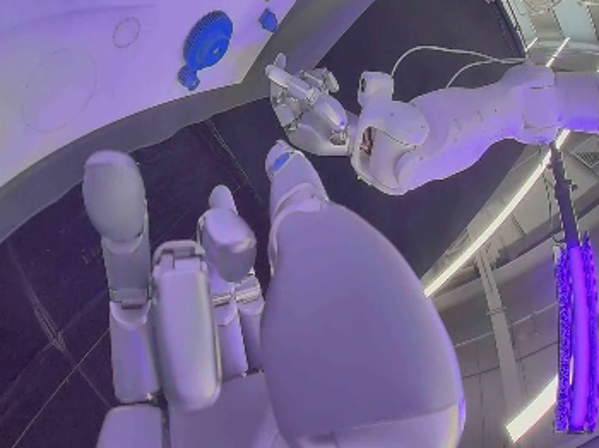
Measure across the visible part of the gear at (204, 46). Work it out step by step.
True size: about 5.9 cm
Endpoints: (190, 67), (227, 15)
Size in the image = sqrt((227 - 190)^2 + (67 - 15)^2) = 64 px
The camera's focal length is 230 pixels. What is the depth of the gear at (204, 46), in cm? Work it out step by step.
Distance = focal length * true size / size in the image = 230 * 5.9 / 64 = 21.2 cm
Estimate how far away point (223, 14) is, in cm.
19.4
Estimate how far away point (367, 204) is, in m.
1.06
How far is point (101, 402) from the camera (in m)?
0.44
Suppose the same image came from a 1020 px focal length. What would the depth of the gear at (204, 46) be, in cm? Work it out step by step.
Distance = focal length * true size / size in the image = 1020 * 5.9 / 64 = 94.0 cm
